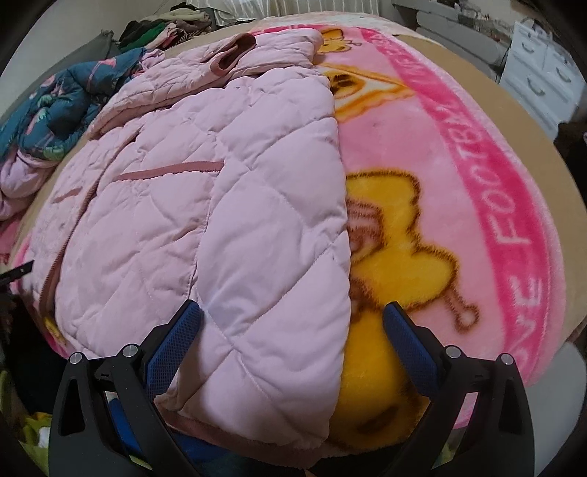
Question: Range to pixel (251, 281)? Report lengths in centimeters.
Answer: Approximately 10.4 centimeters.

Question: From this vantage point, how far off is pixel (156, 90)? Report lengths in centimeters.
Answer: Maybe 25.5 centimeters.

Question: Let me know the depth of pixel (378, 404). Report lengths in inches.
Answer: Its depth is about 3.6 inches.

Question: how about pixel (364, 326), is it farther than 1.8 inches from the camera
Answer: Yes

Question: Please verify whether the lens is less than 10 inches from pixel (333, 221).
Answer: Yes

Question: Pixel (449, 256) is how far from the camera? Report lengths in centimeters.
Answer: Roughly 12.4 centimeters from the viewpoint.

